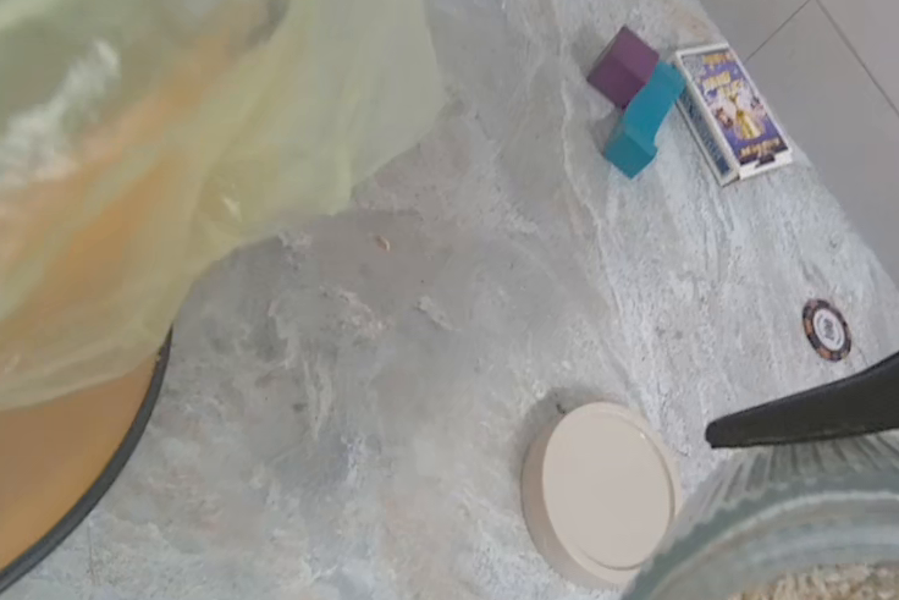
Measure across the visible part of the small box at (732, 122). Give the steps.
Physical size ≈ 9.2 cm
Opposite edges: (694, 47), (759, 173)
Size in pixels = √((759 - 694)² + (173 - 47)²) = 142 px
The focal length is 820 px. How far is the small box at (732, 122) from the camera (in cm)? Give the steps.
Distance = focal length · physical size / size in pixels = 820 · 9.2 / 142 = 53.1 cm
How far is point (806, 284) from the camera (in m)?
0.54
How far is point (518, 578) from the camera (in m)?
0.36
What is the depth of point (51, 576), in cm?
27.9
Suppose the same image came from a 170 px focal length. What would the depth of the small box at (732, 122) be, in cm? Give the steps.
Distance = focal length · physical size / size in pixels = 170 · 9.2 / 142 = 11.0 cm
